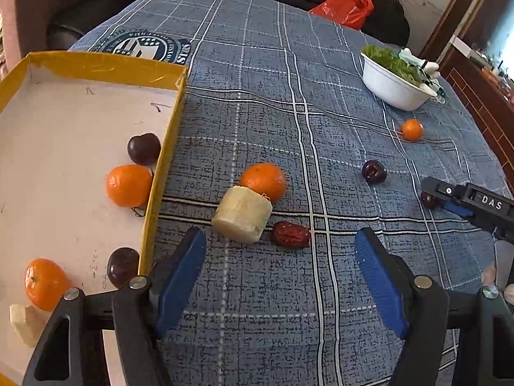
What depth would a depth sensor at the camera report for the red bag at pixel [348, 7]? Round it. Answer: 92 cm.
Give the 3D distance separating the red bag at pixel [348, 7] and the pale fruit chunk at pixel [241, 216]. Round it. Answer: 109 cm.
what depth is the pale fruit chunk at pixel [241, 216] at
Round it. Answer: 17 cm.
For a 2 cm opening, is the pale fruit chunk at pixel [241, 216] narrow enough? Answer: No.
